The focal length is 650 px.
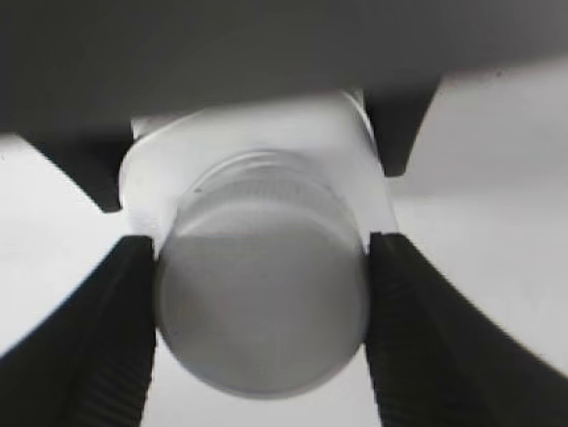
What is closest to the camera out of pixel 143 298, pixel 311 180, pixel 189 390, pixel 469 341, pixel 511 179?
pixel 469 341

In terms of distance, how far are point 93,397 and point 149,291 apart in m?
0.032

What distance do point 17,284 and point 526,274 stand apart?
195mm

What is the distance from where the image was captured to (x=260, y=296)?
11.6cm

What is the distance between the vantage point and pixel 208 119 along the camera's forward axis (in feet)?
0.440

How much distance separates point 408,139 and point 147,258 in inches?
2.41

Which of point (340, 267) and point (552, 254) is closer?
point (340, 267)

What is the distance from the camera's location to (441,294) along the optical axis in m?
0.097

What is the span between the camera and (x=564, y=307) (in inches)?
10.05

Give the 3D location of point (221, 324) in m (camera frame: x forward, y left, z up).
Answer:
(0.118, 0.011, -0.020)

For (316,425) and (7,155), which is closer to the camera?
(7,155)

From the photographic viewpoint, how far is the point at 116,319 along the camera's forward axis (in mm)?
93

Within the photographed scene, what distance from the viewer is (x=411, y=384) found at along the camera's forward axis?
0.315 ft

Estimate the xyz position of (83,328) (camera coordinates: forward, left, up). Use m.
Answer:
(0.087, 0.026, -0.015)

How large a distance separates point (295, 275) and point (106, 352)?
0.123 ft

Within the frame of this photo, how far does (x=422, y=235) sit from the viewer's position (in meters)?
0.246

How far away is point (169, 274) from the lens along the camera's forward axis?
11.6 centimetres
